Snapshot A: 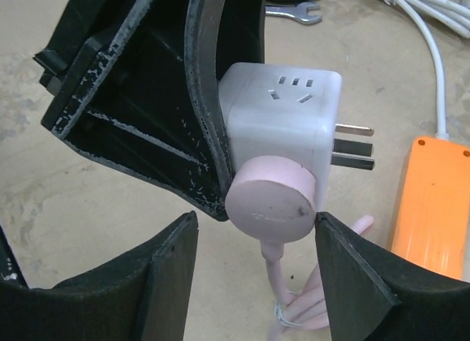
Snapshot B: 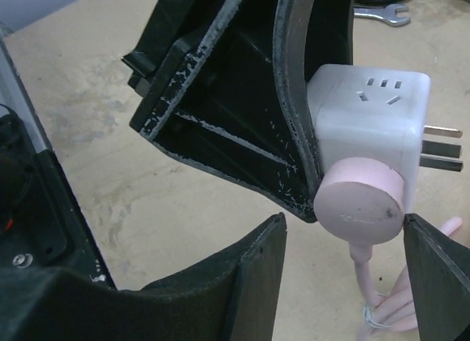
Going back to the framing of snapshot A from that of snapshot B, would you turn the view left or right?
Right.

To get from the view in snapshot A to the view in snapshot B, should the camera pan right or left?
Left.

